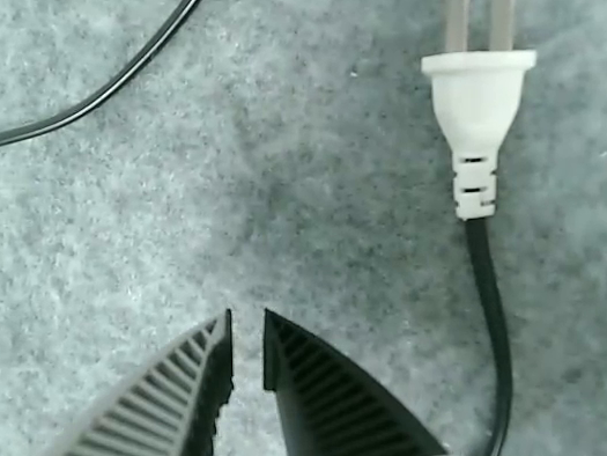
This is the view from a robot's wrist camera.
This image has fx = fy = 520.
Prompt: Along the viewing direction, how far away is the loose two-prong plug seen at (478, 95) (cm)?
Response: Its depth is about 12.0 centimetres.

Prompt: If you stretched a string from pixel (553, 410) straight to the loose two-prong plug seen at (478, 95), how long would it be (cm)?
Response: About 7.9 centimetres, straight-line.

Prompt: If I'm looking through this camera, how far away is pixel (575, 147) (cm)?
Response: About 12.7 centimetres from the camera.

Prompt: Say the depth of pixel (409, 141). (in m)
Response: Around 0.137 metres.

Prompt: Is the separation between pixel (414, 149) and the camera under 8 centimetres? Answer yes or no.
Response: no

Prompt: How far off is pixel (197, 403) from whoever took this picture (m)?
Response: About 0.091 metres.

